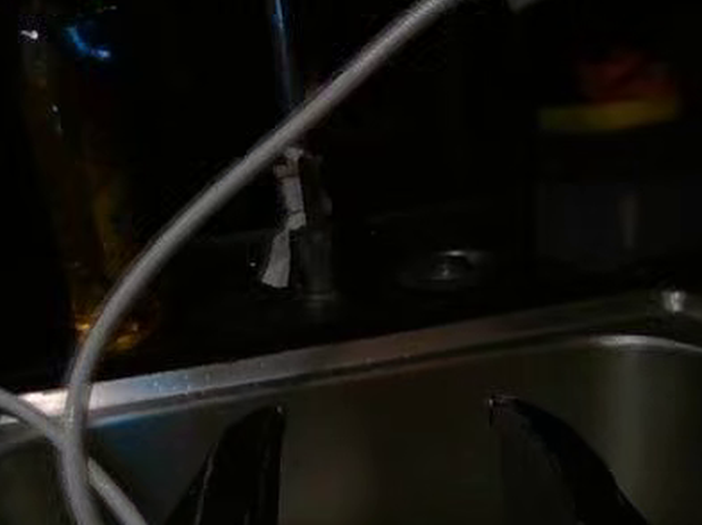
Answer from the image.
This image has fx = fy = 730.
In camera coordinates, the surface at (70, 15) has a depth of 48 cm.
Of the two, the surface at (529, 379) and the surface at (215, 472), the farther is the surface at (529, 379).
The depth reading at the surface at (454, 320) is 52 cm.
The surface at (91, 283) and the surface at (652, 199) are 41 cm apart.
